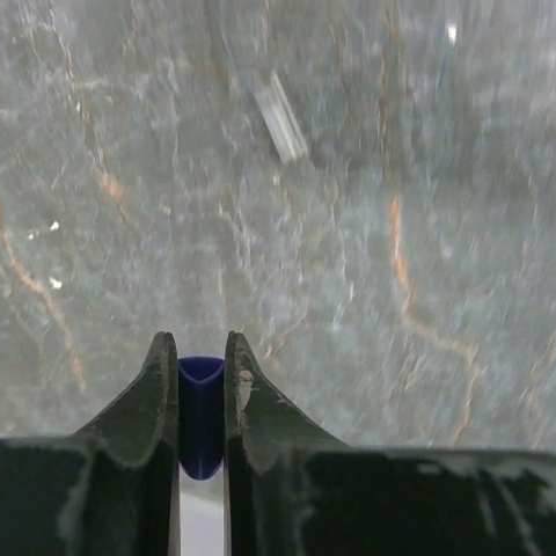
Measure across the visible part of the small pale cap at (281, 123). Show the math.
Actual size ≈ 4.1 cm
Endpoints: (265, 86), (296, 159)
Size in the image = √((296 − 265)² + (159 − 86)²) = 79 px
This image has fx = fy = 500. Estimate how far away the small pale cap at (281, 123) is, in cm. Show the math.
Distance from the camera = focal length × actual size ÷ size in the image = 500 × 4.1 ÷ 79 = 25.9 cm
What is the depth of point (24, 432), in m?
0.472
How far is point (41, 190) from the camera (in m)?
0.332
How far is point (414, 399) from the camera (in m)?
0.321
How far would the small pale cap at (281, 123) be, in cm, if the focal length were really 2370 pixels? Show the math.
Distance from the camera = focal length × actual size ÷ size in the image = 2370 × 4.1 ÷ 79 = 123.0 cm
